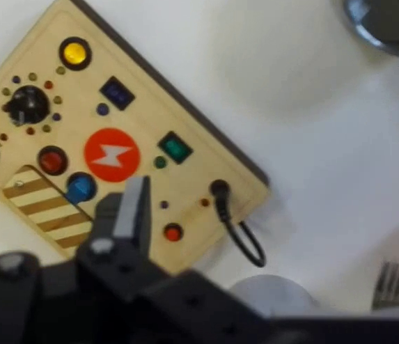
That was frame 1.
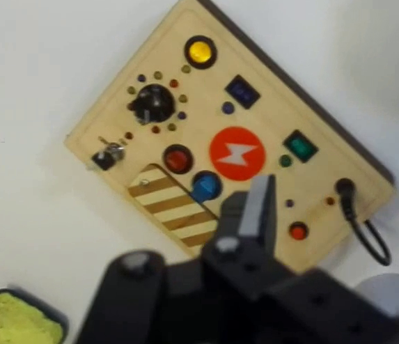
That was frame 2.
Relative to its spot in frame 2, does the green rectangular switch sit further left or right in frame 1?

Left

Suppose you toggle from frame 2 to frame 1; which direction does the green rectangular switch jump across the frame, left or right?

Left

